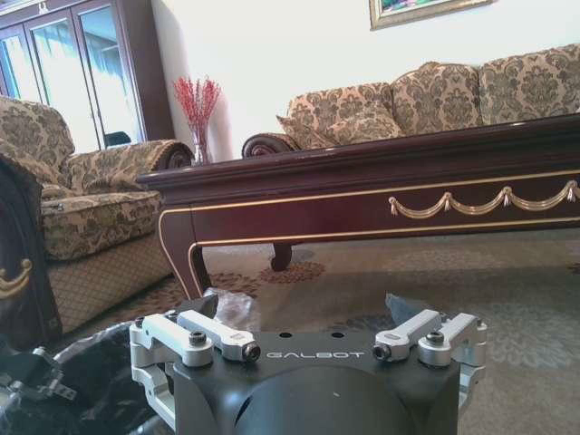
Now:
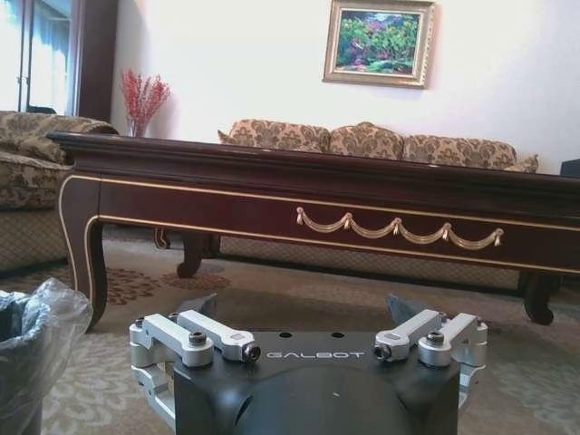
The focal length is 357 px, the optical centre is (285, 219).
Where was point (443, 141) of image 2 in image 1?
[528, 59]
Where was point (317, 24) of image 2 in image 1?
out of view
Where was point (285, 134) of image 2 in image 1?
[344, 100]
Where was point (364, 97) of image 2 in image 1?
[421, 34]
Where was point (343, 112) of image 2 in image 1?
[400, 58]
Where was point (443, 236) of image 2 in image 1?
[567, 197]
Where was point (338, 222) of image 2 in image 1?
[437, 204]
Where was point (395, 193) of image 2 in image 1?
[498, 160]
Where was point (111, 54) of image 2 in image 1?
[160, 66]
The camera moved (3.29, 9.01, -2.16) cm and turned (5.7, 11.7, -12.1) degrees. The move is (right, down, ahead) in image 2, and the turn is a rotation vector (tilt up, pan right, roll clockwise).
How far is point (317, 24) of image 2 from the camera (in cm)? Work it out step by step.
Match in image 1: out of view, so can't triangulate
Estimated depth ~ 280.9 cm
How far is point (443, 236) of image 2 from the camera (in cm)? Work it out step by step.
Match in image 1: (567, 197)
Lens distortion: small
Without the rotation = (567, 197) rotated by (-5.7, -11.7, 12.1) degrees = (461, 278)
Shift in y = 278 - 236 = 42 px
Pixels from centre = 278 - 219 = 59 px
Depth = (focal length * move down - pixels from centre * move ahead) / shift = (357 * 9.01 - 59 * (-2.16)) / 42 = (3216.57 - (-127.44)) / 42 = 3344.01 / 42 = 79.6 cm
